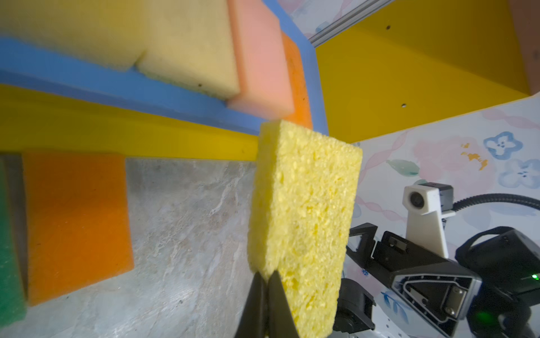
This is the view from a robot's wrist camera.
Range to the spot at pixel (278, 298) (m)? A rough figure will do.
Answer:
approximately 0.07 meters
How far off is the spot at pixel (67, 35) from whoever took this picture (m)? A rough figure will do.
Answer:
approximately 0.08 meters
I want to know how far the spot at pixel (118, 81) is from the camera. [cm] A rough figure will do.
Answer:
approximately 10 centimeters
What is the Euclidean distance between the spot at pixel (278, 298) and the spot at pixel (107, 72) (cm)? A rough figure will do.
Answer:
approximately 13 centimeters
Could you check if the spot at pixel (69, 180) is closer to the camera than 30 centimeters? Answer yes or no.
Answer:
yes
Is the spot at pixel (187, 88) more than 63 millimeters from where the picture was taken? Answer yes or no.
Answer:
yes
